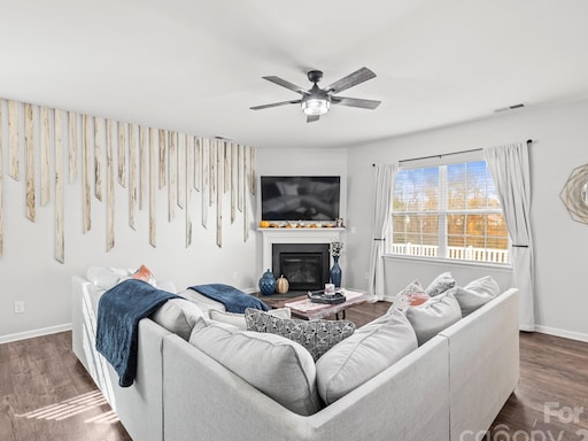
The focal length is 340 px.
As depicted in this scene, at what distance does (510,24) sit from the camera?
2.21 metres

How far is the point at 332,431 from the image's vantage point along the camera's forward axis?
36.3 inches

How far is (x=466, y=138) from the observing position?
4.46 meters

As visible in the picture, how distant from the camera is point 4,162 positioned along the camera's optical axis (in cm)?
355

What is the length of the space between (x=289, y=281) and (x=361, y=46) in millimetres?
4082

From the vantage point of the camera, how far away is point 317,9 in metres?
2.06

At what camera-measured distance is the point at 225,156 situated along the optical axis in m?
5.51

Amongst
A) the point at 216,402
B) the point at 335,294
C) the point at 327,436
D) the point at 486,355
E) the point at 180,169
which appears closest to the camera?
the point at 327,436

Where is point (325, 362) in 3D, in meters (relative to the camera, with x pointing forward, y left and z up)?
(1.19, -0.11, -0.50)

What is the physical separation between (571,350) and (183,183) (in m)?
4.95

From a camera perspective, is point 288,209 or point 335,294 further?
point 288,209

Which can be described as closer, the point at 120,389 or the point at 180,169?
the point at 120,389

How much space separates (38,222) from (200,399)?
11.7 feet

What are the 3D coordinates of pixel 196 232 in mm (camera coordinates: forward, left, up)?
(5178, 1469, -185)

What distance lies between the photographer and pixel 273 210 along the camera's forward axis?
19.1ft

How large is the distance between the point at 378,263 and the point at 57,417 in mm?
4257

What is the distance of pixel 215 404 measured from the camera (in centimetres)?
118

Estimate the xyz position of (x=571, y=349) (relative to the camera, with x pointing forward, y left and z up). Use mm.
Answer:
(3303, -2693, -1257)

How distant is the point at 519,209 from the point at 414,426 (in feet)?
11.7

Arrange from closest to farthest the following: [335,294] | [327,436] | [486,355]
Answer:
[327,436], [486,355], [335,294]

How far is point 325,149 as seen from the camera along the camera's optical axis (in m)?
5.91

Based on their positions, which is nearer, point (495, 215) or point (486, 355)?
point (486, 355)

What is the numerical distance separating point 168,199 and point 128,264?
103cm
